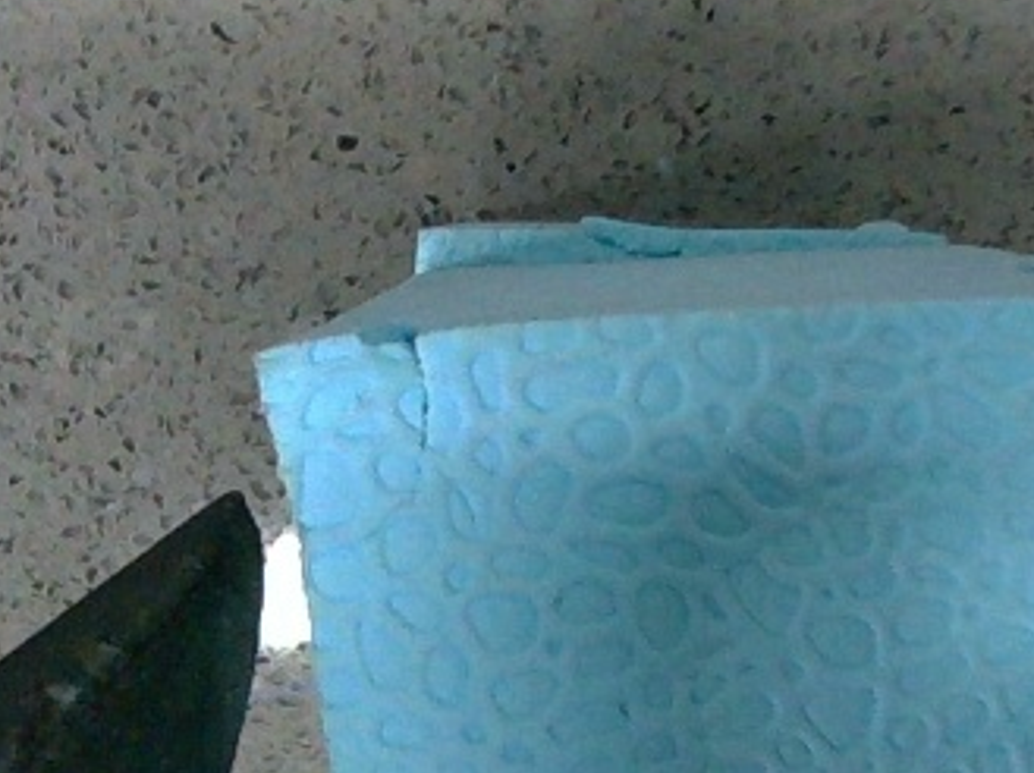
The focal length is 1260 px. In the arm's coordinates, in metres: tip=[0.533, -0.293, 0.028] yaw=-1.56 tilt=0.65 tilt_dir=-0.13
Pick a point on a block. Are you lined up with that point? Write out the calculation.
Block: pixel (771, 576)
Where the gripper would land if lowered straight down: (787, 547)
Gap right in the image ≈ -0.007 m
Gap up in the image ≈ 0.000 m
Image right, in the arm's axes = (cos(yaw), sin(yaw)) = (cos(-1.56), sin(-1.56)) = (0.011, -1.000)
Image up, in the arm's axes = (-sin(yaw), cos(yaw)) = (1.000, 0.011)
Move = gap right × image right + gap up × image up = -0.007 × (0.011, -1.000) + 0.000 × (1.000, 0.011) = (0.000, 0.007) m
Target = tip + move = (0.533, -0.293) + (0.000, 0.007) = (0.533, -0.286) m
Distance to move = √(0.000² + 0.007²) = 0.007 m
Lined up (within 0.02 m)? 0.007 < 0.02, so yes
